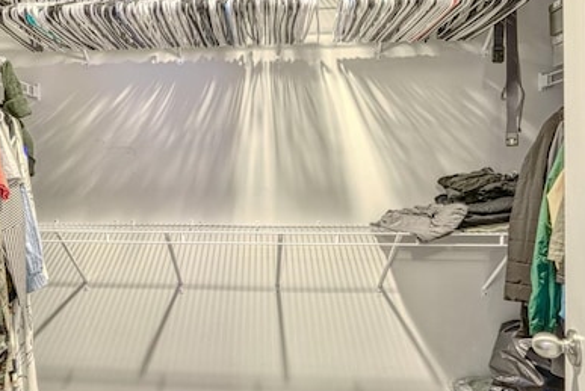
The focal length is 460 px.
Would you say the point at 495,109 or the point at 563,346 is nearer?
the point at 563,346

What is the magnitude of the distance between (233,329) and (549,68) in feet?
5.74

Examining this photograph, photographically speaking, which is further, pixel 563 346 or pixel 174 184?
pixel 174 184

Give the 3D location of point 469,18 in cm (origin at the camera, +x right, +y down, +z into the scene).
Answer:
(63, -64, 175)

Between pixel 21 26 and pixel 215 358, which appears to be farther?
pixel 215 358

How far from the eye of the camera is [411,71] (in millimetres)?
2045

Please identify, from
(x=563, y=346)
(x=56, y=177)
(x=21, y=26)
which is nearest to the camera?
(x=563, y=346)

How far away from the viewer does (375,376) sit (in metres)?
2.12

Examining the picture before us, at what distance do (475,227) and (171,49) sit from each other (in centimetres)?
143

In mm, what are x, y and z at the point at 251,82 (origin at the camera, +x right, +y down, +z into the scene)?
(-185, -500, 2014)

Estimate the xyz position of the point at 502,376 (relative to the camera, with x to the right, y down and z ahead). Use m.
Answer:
(0.80, 0.70, 1.93)

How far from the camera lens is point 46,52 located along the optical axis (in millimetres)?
1949

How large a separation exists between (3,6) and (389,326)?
198 centimetres

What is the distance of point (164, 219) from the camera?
6.71 feet

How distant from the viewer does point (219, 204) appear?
2.05 metres

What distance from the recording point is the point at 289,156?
2042 mm

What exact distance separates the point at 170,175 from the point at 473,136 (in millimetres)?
1324

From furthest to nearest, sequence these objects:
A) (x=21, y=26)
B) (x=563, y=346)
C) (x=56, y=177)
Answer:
1. (x=56, y=177)
2. (x=21, y=26)
3. (x=563, y=346)

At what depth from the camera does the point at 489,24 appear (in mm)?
1831

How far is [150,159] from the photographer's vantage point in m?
2.02

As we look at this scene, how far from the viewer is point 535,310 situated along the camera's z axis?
152 cm

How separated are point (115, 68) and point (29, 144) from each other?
1.78 ft

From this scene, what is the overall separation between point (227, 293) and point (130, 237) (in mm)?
502
